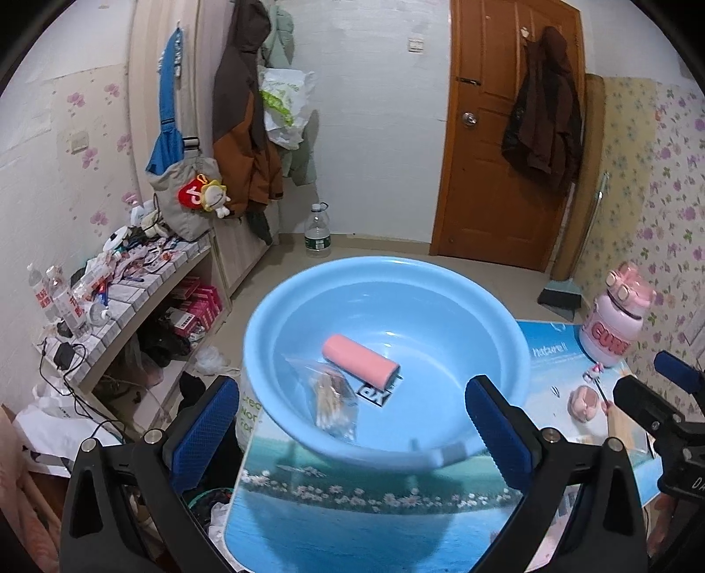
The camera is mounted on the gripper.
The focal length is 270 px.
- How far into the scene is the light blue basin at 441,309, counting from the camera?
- 310 mm
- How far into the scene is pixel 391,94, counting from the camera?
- 1135 mm
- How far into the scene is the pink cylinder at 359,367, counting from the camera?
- 281 mm
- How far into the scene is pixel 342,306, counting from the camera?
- 324 mm
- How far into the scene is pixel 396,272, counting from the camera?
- 327 mm
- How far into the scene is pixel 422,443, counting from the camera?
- 228 mm
